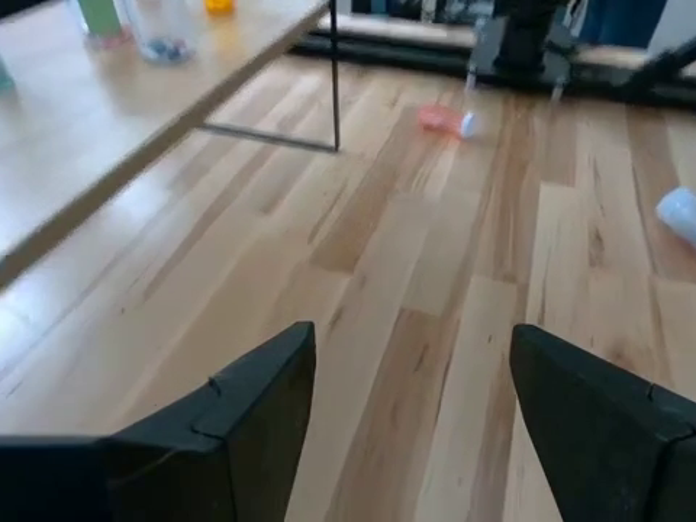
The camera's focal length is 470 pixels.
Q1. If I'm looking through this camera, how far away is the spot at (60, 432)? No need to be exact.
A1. 280 mm

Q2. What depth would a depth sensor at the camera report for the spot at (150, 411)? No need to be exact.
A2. 287 mm

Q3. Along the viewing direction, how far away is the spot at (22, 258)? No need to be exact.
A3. 182 mm

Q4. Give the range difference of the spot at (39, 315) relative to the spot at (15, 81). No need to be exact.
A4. 66 mm

